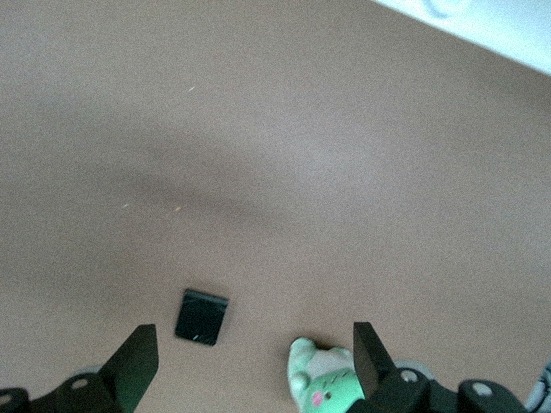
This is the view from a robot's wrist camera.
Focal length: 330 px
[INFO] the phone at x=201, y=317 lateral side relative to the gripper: left
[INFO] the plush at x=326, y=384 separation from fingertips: 323 mm
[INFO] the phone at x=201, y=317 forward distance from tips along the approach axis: 364 mm
